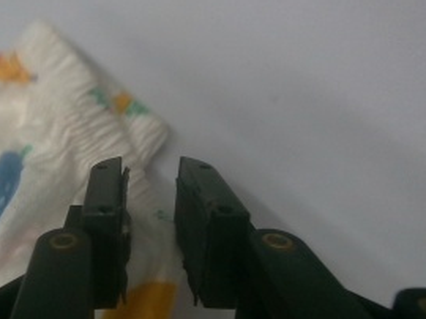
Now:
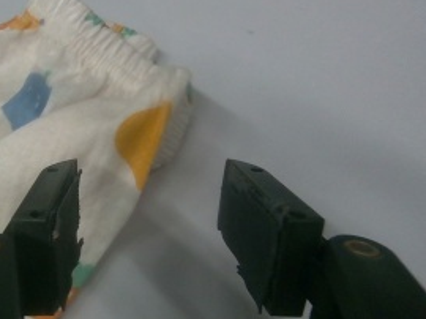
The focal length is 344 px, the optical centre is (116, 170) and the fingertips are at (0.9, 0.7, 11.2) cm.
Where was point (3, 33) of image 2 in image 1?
out of view
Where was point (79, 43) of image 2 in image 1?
[73, 117]
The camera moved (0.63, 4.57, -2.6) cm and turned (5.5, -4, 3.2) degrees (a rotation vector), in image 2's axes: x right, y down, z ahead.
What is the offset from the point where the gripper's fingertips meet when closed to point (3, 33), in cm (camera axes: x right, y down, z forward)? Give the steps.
In image 1: out of view, so can't triangulate
Estimated depth ≈ 15.7 cm
Right of the camera = (x − centre x) × depth / focal length = (3 − 116) × 15.7 / 344 = -5.2 cm
Down from the camera = (y − centre y) × depth / focal length = (33 − 170) × 15.7 / 344 = -6.3 cm
From the fingertips = (right, down, depth) − fingertips = (-5.2, -6.3, 15.7) − (0.9, 0.7, 11.2) = (-6.1, -7.0, 4.5) cm
Between the fingers? no
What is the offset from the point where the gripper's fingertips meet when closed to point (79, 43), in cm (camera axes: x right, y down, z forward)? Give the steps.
In image 1: (73, 117)
Lens distortion: small
With the camera's turn undone = (73, 117) rotated by (-5.5, 4, -3.2) degrees = (96, 152)
Parallax in y = 152 − 43 = 109 px
Pixels from centre = 152 − 170 = -18 px
Depth = (focal length × move down − pixels from centre × move ahead) / parallax = (344 × 4.57 − (-18) × (-2.6)) / 109 = (1572.08 − 46.8) / 109 = 1525.28 / 109 = 14.0 cm
Right of the camera = (x − centre x) × depth / focal length = (79 − 116) × 14.0 / 344 = -1.5 cm
Down from the camera = (y − centre y) × depth / focal length = (43 − 170) × 14.0 / 344 = -5.2 cm
From the fingertips = (right, down, depth) − fingertips = (-1.5, -5.2, 14.0) − (0.9, 0.7, 11.2) = (-2.4, -5.9, 2.8) cm
Between the fingers? no
